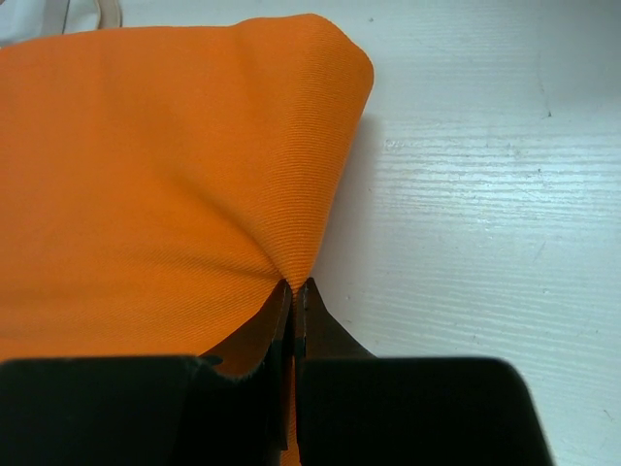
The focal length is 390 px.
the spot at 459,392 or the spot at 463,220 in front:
The spot at 459,392
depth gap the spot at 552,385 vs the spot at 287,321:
9.3 centimeters
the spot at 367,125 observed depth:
23.8 centimeters
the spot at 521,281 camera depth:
20.4 centimeters
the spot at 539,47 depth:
21.8 centimeters
